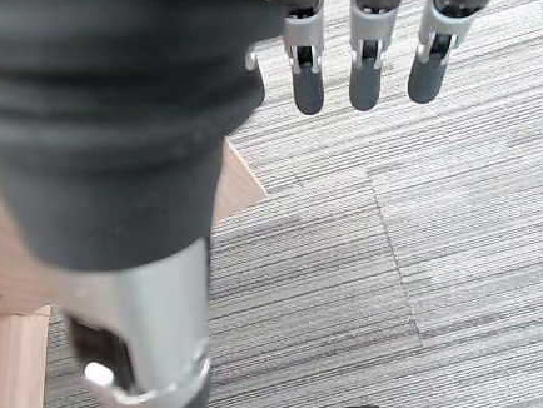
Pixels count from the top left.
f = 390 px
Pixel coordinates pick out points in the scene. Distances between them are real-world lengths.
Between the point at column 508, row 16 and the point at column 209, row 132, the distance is 31.2 inches.
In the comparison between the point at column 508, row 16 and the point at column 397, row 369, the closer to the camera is the point at column 397, row 369.
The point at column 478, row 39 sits 26.1 inches from the camera.
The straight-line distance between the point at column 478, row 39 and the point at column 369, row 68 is 24.0 inches.
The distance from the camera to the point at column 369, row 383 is 19.4 inches.
